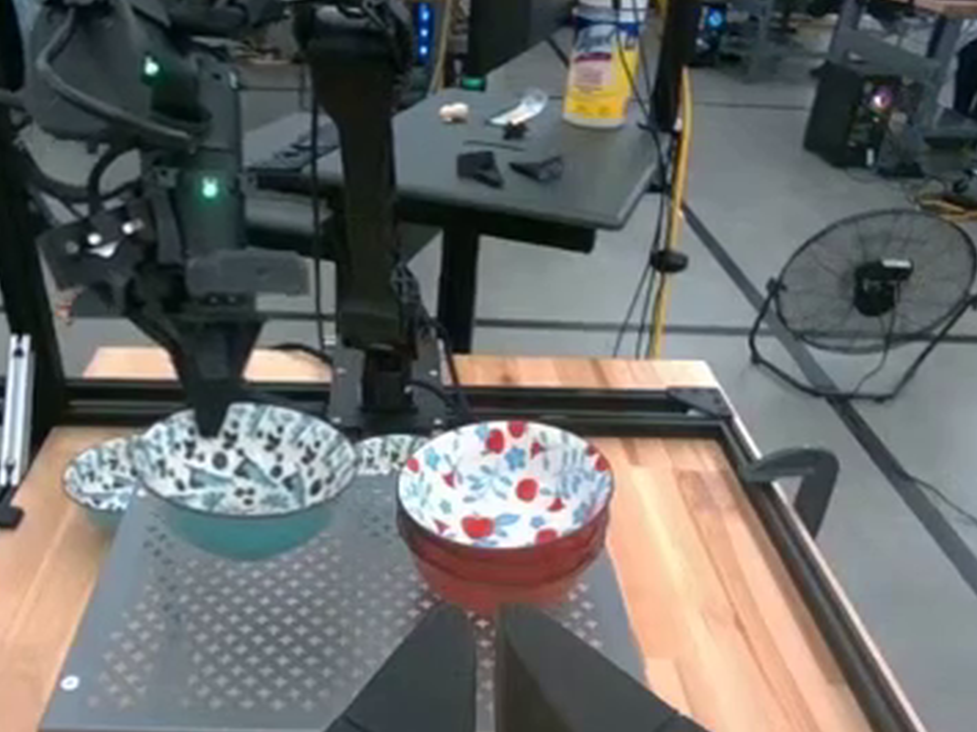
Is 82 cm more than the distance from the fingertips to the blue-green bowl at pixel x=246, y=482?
yes

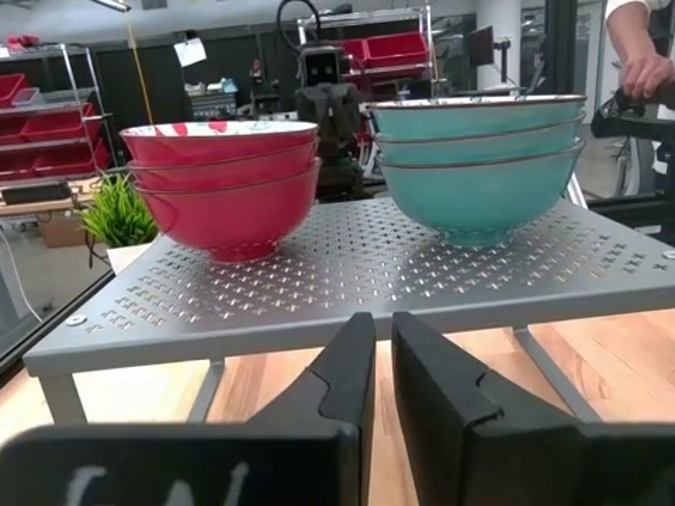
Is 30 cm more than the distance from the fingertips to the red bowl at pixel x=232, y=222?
yes

